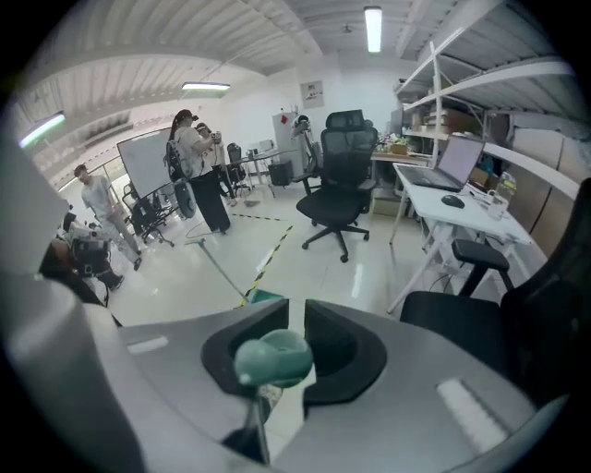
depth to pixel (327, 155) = 1.21 metres
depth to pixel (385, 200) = 1.52 metres
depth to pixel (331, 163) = 1.22 metres
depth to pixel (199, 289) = 1.10 metres
